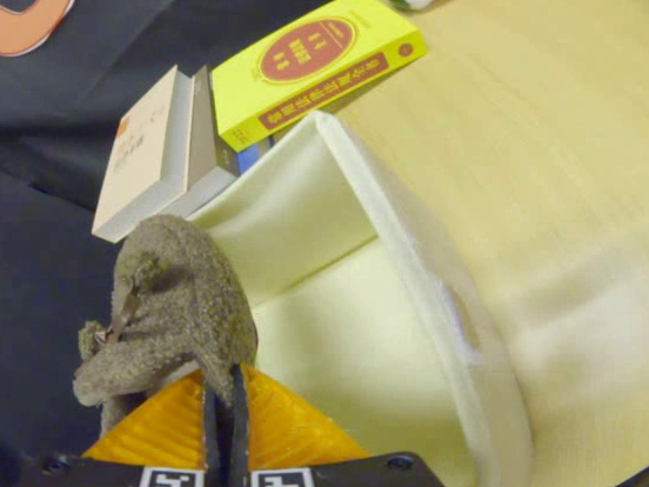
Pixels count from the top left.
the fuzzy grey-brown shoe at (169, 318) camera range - 139 mm
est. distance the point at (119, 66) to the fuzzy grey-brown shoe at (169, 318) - 722 mm
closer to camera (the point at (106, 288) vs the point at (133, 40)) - The point at (133, 40)
